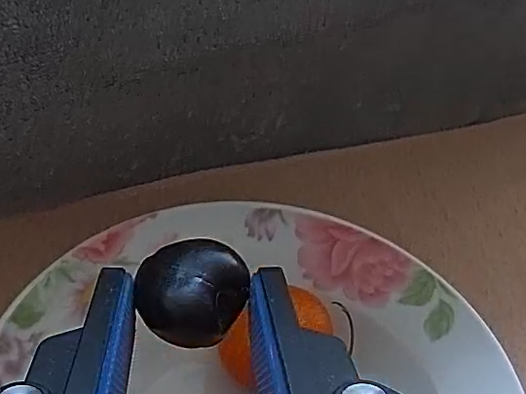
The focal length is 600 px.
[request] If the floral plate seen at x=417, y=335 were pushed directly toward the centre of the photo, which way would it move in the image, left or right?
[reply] Left.
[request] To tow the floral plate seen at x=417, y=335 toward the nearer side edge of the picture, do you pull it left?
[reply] No.
